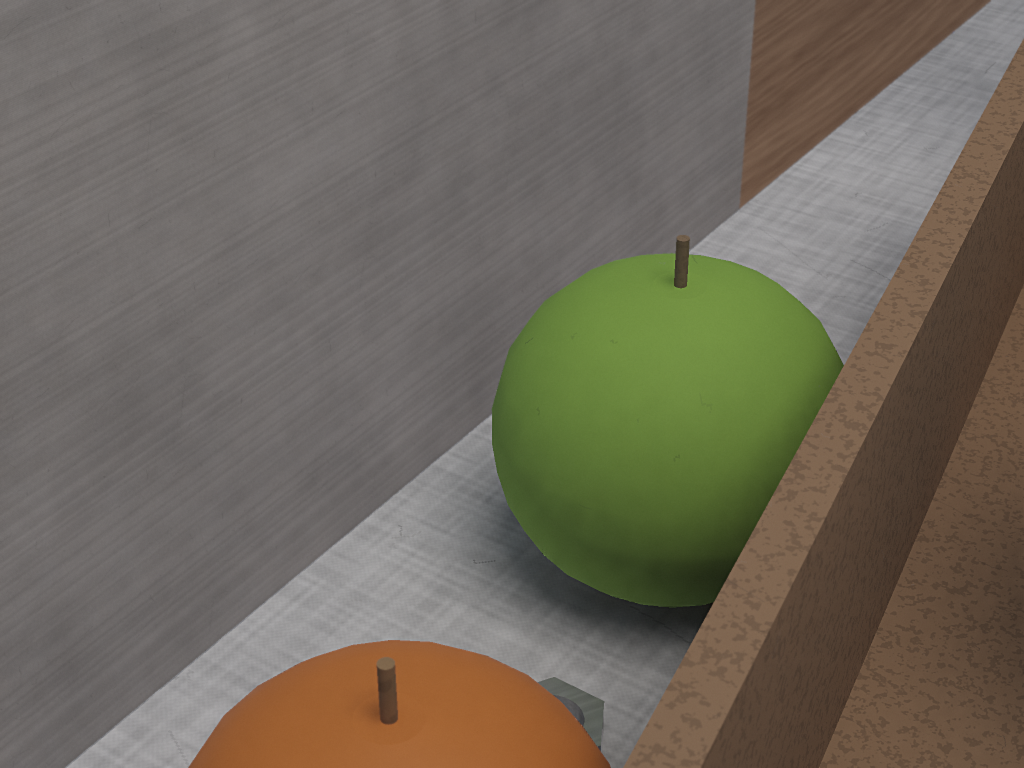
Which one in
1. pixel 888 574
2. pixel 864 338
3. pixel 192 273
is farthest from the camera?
pixel 192 273

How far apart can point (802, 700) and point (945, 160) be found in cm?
28.3

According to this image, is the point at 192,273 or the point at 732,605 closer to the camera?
the point at 732,605

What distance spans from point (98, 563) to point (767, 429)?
14.21 inches

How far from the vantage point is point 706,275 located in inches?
13.22

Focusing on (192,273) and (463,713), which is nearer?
(463,713)

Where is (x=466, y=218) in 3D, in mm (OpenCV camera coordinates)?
(-20, -71, 751)

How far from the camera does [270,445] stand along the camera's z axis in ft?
2.240

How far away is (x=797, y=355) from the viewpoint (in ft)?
1.069

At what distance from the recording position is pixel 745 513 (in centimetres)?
32.0

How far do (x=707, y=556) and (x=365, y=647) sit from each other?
0.087 metres

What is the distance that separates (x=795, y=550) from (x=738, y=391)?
68 millimetres

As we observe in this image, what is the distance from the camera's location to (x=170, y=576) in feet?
2.150

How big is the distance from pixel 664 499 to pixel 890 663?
0.060 meters

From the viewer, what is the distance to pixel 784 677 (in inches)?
10.22

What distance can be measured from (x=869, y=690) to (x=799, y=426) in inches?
2.11

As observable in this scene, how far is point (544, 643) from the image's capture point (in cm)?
34.7

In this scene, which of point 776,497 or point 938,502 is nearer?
point 776,497

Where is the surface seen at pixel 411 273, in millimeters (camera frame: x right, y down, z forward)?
(-42, -46, 728)

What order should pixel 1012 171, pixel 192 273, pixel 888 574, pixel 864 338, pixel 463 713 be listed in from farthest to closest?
1. pixel 192 273
2. pixel 1012 171
3. pixel 888 574
4. pixel 864 338
5. pixel 463 713

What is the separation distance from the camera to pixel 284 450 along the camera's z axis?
2.270 feet

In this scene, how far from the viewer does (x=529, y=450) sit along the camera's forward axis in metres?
0.330

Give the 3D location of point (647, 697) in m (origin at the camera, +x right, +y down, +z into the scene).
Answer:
(0.026, 0.060, 0.335)
